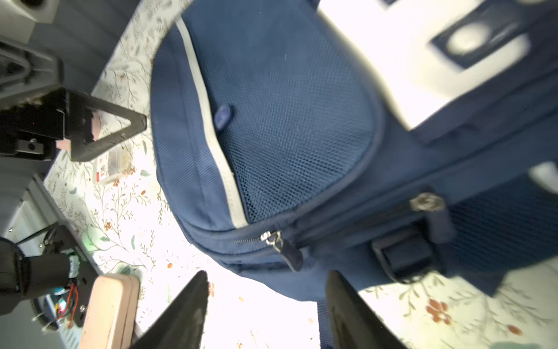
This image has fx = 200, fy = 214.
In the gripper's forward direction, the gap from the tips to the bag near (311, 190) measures 3.7 cm.
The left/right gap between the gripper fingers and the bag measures 2.6 cm to the right.
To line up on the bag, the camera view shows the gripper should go up.
